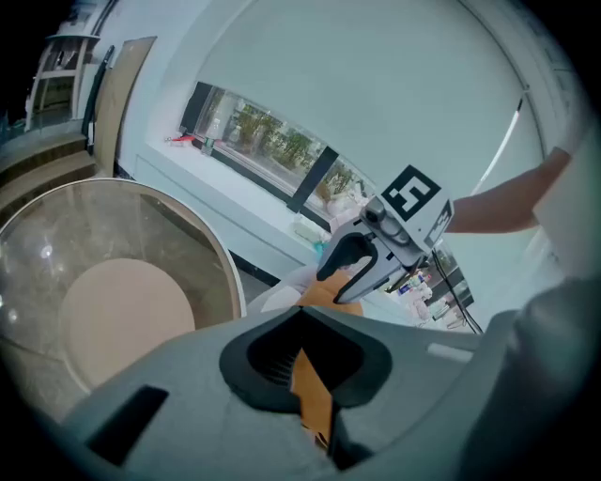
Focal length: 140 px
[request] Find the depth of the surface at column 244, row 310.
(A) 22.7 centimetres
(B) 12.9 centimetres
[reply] (A) 22.7 centimetres
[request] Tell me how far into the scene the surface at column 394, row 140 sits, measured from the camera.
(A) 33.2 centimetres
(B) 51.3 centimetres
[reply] (B) 51.3 centimetres
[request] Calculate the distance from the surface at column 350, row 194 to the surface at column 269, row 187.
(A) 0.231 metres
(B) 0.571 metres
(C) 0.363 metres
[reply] (B) 0.571 metres
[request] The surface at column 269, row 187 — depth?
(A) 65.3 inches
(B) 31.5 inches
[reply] (B) 31.5 inches
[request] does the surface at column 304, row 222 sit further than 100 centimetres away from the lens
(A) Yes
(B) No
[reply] (B) No
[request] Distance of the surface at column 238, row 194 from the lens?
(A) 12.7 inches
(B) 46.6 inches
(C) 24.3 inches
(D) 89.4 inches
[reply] (C) 24.3 inches
